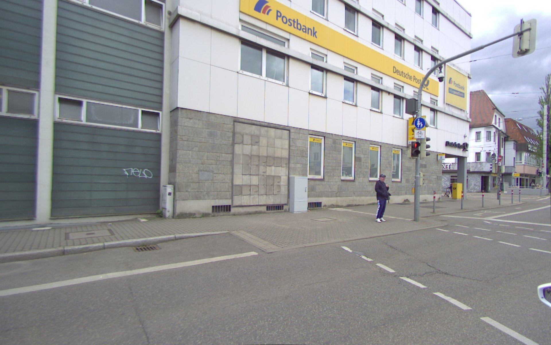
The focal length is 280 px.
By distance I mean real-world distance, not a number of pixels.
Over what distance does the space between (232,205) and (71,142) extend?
208 inches

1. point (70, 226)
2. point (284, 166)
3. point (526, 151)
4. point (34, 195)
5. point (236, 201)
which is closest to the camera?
point (70, 226)

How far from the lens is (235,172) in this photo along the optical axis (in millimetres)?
10524

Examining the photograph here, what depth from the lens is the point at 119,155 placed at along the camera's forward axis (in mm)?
9070

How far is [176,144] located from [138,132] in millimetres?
1437

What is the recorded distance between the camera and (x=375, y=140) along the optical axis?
15921 mm

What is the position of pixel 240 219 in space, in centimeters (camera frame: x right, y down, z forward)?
(-118, 138, 904)

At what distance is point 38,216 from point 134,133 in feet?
11.3

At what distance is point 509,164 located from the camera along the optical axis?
48.7m

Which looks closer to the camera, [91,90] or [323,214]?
[91,90]

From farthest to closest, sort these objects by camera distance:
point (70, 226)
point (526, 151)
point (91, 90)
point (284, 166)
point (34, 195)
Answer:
1. point (526, 151)
2. point (284, 166)
3. point (91, 90)
4. point (34, 195)
5. point (70, 226)

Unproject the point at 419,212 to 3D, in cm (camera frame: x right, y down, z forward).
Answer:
(605, 155, 1204)

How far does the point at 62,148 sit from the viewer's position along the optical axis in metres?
8.17

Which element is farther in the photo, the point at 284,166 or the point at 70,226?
the point at 284,166

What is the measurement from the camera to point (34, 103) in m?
7.74

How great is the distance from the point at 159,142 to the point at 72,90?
109 inches

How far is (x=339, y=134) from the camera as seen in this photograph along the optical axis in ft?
46.1

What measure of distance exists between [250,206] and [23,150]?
695 centimetres

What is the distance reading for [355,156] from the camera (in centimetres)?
1492

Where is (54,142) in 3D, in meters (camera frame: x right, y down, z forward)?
(-6.33, -0.88, 8.04)

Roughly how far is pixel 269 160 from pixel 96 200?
6.09 metres

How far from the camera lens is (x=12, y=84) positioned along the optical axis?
7.49m
